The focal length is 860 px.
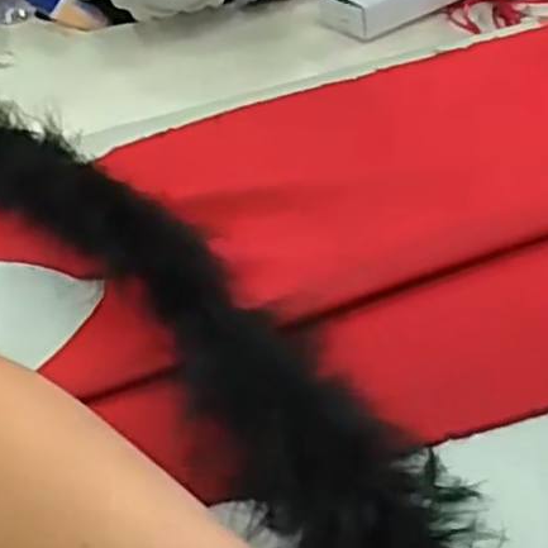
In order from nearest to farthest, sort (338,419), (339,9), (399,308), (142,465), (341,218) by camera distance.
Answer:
(142,465)
(338,419)
(399,308)
(341,218)
(339,9)

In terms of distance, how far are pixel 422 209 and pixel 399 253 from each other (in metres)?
0.04

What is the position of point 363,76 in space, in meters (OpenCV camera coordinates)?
(0.066, -0.144, 0.614)

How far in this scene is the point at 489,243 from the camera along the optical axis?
0.43 metres

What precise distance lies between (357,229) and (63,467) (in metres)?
0.22

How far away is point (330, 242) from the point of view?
1.474 feet

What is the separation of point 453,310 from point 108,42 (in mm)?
474

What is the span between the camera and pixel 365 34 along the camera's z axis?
2.235ft

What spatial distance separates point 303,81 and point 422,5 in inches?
6.42

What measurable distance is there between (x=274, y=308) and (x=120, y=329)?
7.6 cm

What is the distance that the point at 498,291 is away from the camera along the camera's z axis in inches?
16.55

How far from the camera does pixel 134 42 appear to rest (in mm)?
744

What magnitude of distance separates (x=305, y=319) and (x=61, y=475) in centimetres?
15.6

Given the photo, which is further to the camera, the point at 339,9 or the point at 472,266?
the point at 339,9

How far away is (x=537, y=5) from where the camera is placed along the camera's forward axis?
699 millimetres

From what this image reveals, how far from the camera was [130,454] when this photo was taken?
0.30m

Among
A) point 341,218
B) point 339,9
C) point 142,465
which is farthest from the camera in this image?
point 339,9

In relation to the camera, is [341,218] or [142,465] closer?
[142,465]

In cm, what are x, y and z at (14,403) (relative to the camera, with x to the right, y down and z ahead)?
(-8.8, 4.4, 30.3)

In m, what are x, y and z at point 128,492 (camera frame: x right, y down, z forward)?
(-0.046, 0.069, 0.281)

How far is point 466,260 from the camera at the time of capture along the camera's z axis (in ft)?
1.39

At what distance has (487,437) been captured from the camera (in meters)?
0.35
